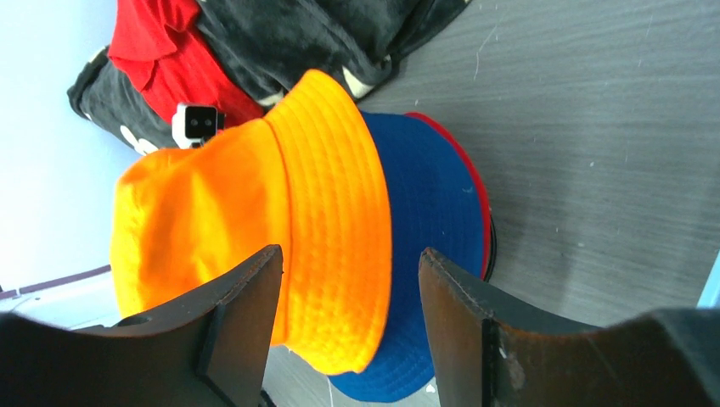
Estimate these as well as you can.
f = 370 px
> If this photo were flipped vertically, would the blue hat at (x=435, y=190) appear on the right or left side of the gripper?
right
> A guess about which side of the orange hat at (x=281, y=184) the blue hat at (x=435, y=190) is on turned out incorrect. Which side was guessed, right or left?
left
